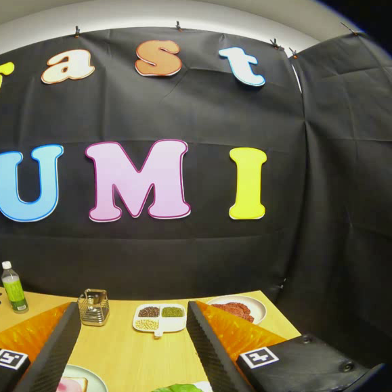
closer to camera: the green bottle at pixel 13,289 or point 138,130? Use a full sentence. From the camera's viewpoint, the closer of the green bottle at pixel 13,289 and point 138,130 is the green bottle at pixel 13,289.
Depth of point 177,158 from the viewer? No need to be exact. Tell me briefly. Measured from the camera, point 177,158 is 77 cm away.
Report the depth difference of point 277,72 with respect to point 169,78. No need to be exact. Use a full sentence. Measured from the camera, point 277,72 sits behind point 169,78 by 13 cm.
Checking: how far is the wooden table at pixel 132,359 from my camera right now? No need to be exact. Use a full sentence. The z-distance from the camera to the wooden table at pixel 132,359 is 37 cm.
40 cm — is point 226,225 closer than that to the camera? nope
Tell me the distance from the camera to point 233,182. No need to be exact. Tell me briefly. Looking through the camera, point 233,182 is about 83 cm away.
